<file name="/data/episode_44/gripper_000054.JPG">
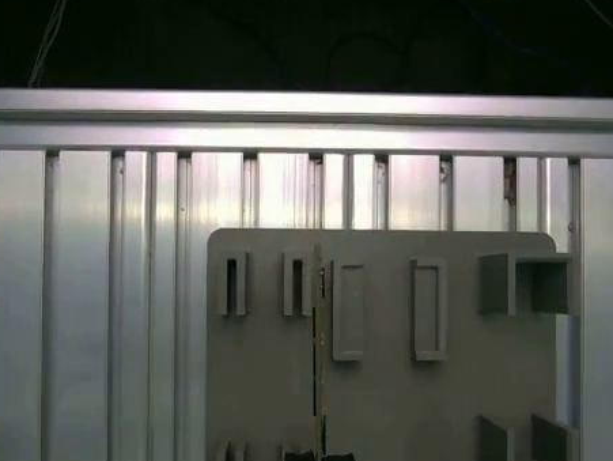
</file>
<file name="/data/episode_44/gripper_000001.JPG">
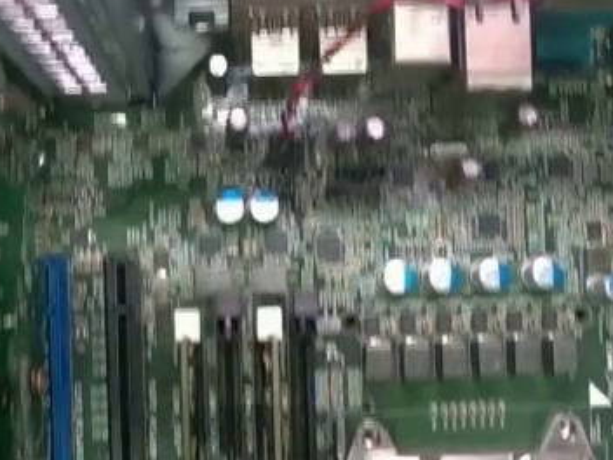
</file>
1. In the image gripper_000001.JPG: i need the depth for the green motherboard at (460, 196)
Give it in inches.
About 8.0 inches.
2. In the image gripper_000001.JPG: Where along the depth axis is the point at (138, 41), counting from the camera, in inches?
Somewhere near 6.7 inches.
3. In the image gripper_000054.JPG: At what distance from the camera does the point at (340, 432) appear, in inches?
Maybe 12.1 inches.
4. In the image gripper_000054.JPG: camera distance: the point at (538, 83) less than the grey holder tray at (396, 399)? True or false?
False.
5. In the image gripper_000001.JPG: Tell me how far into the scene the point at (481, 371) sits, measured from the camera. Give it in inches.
Its depth is about 7.6 inches.
